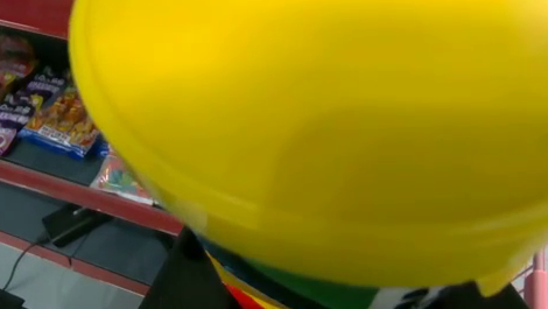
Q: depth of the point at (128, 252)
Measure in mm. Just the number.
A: 1074
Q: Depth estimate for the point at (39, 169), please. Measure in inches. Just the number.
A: 29.5
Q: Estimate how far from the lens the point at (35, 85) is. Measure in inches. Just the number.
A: 34.2
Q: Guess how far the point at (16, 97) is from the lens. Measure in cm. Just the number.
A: 85.3
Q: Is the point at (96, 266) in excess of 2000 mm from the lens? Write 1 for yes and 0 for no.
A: 0
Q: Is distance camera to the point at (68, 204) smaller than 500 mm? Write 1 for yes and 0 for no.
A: 0
